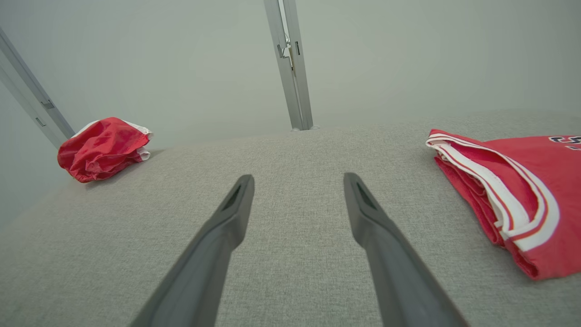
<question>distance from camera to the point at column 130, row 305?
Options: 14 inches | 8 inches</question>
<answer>8 inches</answer>
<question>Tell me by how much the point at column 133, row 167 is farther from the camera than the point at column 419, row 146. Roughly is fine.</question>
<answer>5 inches</answer>
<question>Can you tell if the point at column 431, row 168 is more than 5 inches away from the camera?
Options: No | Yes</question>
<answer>Yes</answer>
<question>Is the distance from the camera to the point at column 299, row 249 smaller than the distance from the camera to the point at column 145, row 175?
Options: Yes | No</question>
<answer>Yes</answer>
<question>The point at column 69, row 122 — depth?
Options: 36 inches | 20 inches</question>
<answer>36 inches</answer>
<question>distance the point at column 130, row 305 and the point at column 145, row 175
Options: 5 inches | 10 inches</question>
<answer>10 inches</answer>
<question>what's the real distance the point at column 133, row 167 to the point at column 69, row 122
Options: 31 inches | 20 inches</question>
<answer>31 inches</answer>
